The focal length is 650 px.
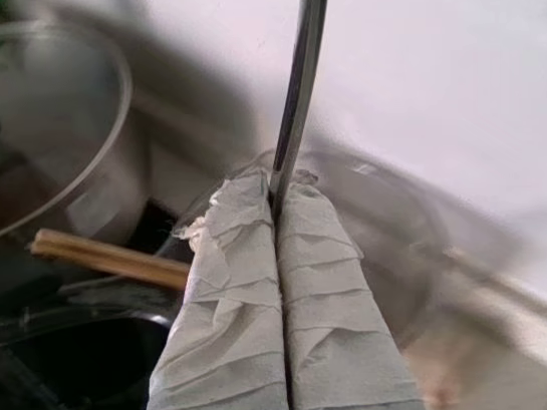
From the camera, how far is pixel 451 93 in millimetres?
365

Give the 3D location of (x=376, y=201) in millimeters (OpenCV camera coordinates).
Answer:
(69, -2, 455)

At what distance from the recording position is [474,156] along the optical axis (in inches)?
15.29

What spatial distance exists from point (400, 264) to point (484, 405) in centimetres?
10.6

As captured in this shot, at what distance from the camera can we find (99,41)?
0.506 metres

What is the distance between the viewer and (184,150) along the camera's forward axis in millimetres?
575

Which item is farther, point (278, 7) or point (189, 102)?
point (189, 102)

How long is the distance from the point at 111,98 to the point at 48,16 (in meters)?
0.174

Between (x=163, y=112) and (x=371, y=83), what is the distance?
236 mm

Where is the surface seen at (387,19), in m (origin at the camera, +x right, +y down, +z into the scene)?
(0.059, -0.098, 0.357)

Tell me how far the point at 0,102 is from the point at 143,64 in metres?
0.122

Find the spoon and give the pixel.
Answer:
(305,38)

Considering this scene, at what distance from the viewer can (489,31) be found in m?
0.326

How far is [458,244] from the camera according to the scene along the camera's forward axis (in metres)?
0.449

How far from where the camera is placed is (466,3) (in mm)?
323

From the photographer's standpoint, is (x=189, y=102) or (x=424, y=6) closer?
(x=424, y=6)

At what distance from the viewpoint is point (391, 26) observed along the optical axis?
35.9 centimetres

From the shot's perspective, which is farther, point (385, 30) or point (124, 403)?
point (124, 403)
